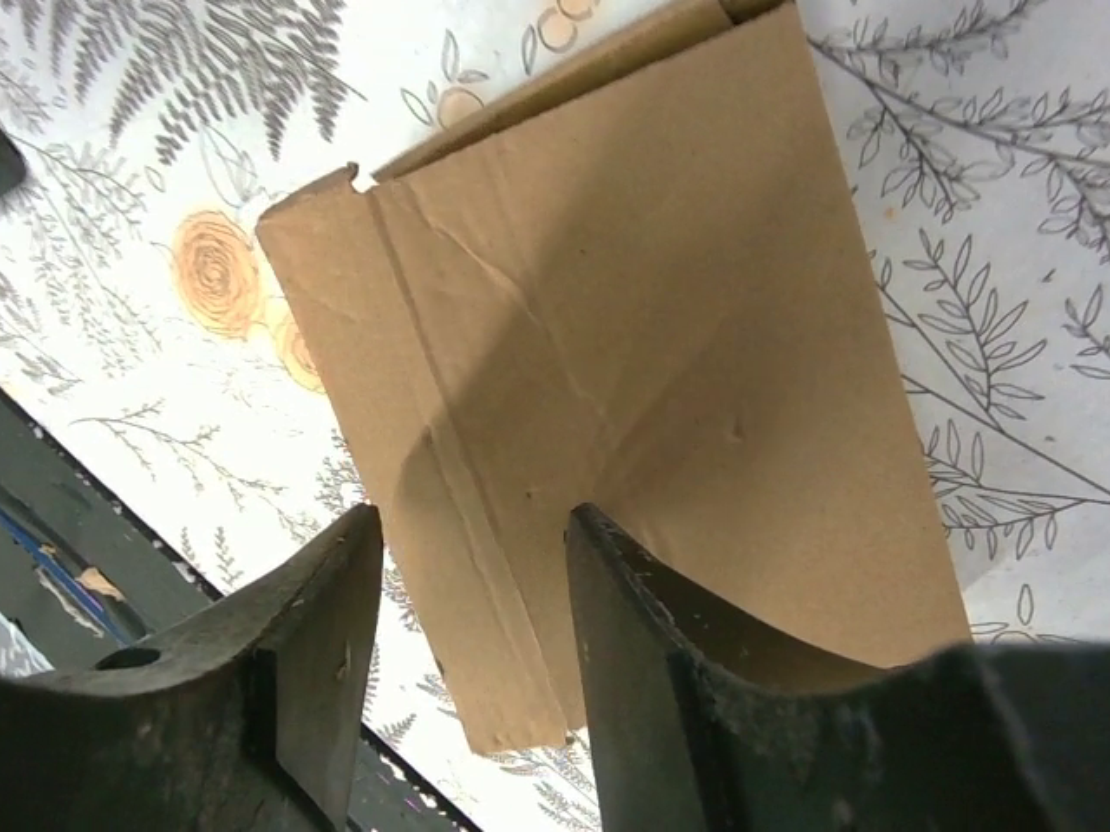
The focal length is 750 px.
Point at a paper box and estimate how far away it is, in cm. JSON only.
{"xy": [635, 314], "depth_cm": 13.7}
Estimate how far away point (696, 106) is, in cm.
12.6
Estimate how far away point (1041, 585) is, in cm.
15.4
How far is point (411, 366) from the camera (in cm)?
14.9
